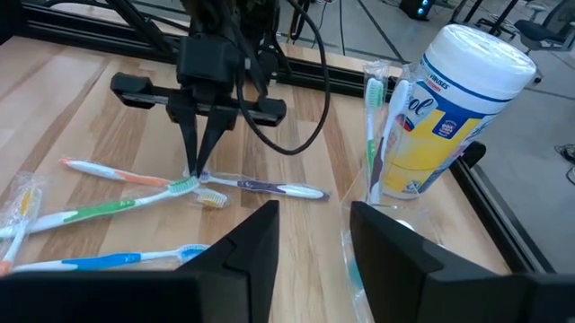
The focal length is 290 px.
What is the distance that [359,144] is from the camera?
487 mm

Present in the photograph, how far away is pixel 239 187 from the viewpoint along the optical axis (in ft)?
1.195

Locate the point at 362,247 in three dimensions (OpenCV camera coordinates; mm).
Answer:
(23, 26, 90)

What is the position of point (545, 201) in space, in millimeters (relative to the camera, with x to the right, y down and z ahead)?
(1781, 270, 1987)

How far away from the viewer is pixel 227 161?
1.277ft

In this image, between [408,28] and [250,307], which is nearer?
[250,307]

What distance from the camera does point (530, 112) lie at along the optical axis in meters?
3.002

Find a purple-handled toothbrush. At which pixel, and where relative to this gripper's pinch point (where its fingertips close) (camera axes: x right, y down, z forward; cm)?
(260,187), offset (-4.3, 1.3, 26.0)

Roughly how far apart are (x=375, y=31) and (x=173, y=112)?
375.6 cm

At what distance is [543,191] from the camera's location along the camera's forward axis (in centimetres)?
206.7

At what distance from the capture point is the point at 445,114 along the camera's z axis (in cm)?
31.9

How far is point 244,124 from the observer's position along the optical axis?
449 mm

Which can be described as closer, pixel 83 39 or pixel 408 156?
pixel 408 156

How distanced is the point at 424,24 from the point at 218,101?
15.889 ft

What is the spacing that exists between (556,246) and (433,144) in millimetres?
2033

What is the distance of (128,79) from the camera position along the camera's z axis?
0.952 ft

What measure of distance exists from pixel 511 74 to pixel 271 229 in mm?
316

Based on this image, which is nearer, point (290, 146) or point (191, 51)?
point (191, 51)
